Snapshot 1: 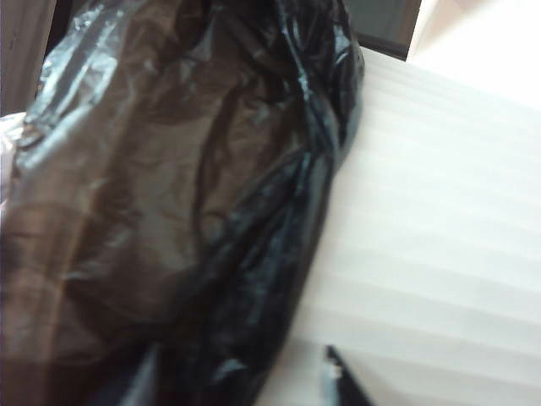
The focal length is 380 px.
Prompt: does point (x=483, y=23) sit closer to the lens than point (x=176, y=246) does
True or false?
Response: false

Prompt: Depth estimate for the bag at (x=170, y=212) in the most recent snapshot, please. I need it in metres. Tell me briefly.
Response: Close to 0.079 m.

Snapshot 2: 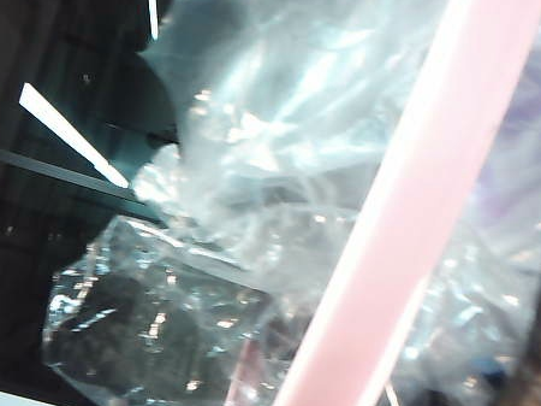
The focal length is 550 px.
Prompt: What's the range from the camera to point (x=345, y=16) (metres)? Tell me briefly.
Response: Looks like 0.120 m.

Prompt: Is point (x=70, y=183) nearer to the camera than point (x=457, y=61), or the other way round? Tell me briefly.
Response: Point (x=457, y=61) sits closer.

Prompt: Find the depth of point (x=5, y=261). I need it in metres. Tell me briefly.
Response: 3.046 m.

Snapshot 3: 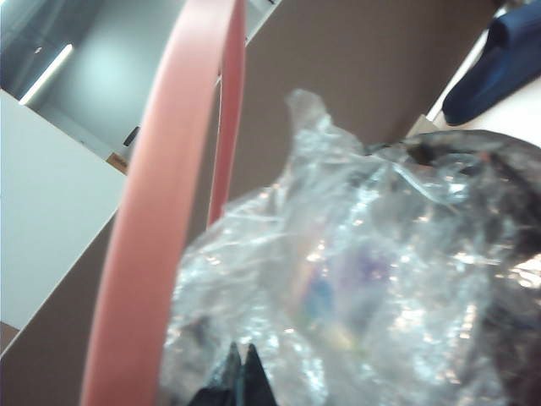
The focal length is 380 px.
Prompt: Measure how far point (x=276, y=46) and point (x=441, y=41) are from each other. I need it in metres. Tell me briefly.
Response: Approximately 0.316 m.

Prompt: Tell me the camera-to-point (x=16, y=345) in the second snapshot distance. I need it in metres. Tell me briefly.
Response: Somewhere near 3.037 m.

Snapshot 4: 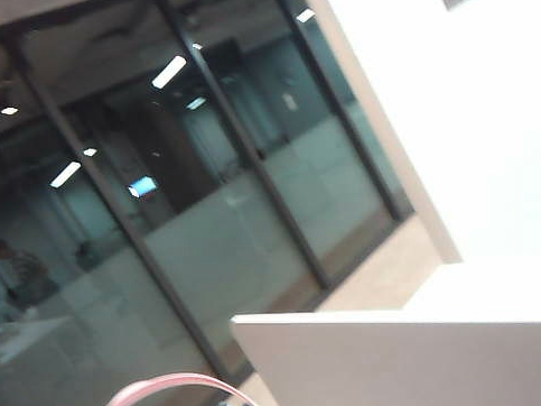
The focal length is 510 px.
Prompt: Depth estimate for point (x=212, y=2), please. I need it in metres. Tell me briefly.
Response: Roughly 4.035 m from the viewpoint.

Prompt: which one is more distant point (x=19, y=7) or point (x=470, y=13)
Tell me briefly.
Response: Point (x=19, y=7) is more distant.

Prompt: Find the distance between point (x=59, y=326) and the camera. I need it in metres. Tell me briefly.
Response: 2.921 m, roughly.

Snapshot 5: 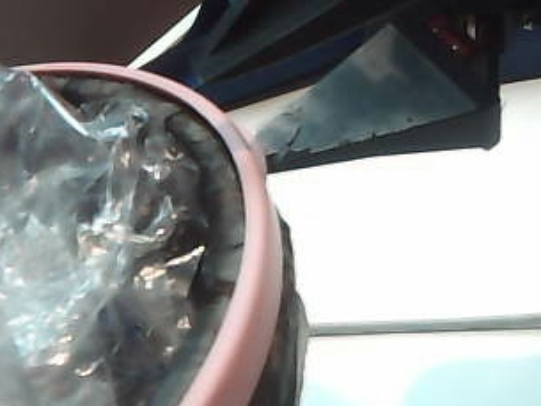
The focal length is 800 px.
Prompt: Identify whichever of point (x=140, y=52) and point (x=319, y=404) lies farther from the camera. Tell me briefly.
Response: It would be point (x=140, y=52).

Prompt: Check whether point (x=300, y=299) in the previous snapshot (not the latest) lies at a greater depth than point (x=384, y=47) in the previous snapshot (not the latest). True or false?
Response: true

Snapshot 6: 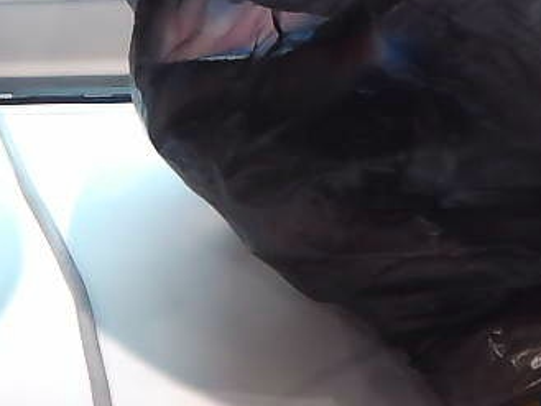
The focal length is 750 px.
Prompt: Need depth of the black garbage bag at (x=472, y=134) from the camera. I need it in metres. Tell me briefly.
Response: That's 0.223 m.

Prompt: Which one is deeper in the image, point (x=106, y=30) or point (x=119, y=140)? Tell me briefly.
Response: point (x=106, y=30)

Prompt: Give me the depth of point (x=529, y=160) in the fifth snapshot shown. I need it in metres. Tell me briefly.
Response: 0.609 m.

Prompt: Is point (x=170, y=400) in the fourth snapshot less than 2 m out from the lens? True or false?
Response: false

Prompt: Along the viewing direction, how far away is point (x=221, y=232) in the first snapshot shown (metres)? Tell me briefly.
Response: It's 0.081 m away.

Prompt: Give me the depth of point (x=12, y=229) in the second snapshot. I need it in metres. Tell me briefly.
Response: 3.048 m from the camera.

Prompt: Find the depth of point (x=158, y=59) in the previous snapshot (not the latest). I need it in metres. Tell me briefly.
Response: Somewhere near 0.769 m.

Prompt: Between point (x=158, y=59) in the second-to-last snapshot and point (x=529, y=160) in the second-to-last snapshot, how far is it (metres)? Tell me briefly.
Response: I get 0.354 m.

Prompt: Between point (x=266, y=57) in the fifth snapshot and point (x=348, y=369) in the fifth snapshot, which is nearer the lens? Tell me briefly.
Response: It looks like point (x=266, y=57) in the fifth snapshot is nearer.

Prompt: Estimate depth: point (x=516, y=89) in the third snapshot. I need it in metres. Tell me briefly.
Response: 0.598 m or so.

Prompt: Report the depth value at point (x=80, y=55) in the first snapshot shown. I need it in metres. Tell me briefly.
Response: About 0.092 m.

